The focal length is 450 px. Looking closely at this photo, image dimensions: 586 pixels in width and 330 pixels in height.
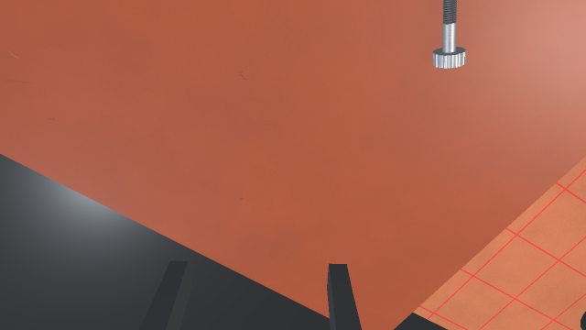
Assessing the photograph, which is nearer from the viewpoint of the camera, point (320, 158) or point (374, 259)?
point (320, 158)

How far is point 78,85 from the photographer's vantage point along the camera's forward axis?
214mm

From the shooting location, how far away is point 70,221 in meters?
1.290

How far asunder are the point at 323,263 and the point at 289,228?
0.108ft

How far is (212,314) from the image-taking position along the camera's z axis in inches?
58.37

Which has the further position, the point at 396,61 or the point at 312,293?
the point at 312,293

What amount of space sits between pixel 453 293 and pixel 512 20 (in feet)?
0.551

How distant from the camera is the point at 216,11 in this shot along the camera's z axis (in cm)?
20.0

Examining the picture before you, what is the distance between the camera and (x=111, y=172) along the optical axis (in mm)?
236

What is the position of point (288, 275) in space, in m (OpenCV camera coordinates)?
(-0.002, 0.067, 0.274)

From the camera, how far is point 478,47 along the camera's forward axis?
21.2 cm

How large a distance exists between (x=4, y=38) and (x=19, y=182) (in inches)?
47.12

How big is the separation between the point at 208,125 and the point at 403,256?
138 millimetres

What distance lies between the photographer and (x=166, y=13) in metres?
0.200

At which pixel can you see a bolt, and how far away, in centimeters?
(449,48), 20.2 centimeters

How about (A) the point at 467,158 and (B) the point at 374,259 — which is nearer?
(A) the point at 467,158

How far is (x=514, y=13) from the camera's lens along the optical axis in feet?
0.673

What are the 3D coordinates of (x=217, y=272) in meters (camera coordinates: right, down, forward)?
(-0.234, 0.333, 1.399)
